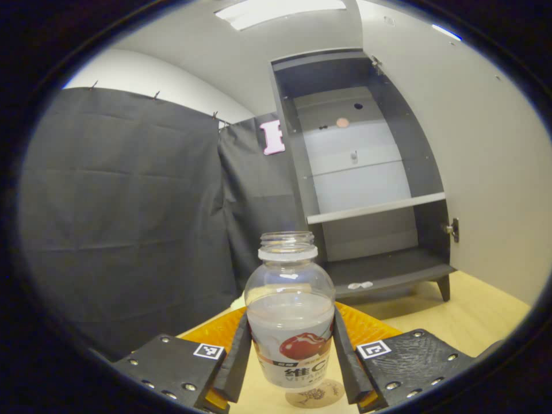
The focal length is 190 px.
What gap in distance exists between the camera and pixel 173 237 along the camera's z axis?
37.11 inches

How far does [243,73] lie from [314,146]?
8.647ft

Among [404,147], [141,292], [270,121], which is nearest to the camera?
[404,147]

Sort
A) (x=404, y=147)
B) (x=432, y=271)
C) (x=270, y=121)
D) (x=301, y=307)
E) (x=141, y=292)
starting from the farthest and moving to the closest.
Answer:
1. (x=270, y=121)
2. (x=141, y=292)
3. (x=404, y=147)
4. (x=432, y=271)
5. (x=301, y=307)

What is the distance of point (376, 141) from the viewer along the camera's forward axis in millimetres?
637

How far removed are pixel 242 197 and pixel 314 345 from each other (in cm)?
124.5

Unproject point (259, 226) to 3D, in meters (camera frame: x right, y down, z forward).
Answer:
(-0.109, 0.149, 1.207)

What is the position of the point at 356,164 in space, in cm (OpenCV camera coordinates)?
(32.3, -19.7, 67.0)

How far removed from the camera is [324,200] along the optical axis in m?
0.727

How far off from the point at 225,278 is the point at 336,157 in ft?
3.463

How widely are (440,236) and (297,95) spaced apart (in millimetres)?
896

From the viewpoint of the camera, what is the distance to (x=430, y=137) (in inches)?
11.73

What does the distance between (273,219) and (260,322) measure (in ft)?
3.601

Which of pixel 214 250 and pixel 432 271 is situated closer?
pixel 432 271

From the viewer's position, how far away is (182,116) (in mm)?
1207

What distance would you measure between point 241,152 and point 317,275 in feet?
4.768

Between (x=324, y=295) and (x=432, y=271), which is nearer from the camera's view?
(x=324, y=295)

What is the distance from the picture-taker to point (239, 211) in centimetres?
127.4

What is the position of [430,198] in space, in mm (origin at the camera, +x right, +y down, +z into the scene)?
(367, -24, 323)

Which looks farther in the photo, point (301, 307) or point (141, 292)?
point (141, 292)

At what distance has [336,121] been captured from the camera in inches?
27.66

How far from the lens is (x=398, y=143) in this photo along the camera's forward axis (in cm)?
56.9

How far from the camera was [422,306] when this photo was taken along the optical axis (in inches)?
13.13
